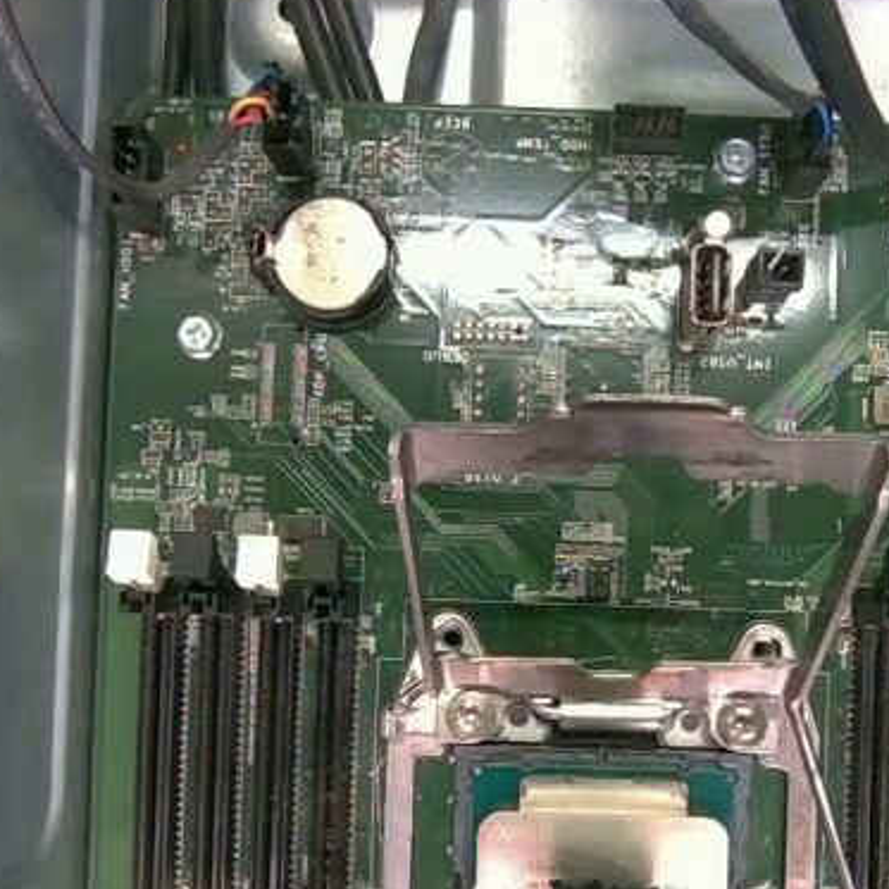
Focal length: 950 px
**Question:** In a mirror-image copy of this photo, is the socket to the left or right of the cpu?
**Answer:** Right

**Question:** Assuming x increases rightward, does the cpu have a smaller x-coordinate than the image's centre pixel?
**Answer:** No

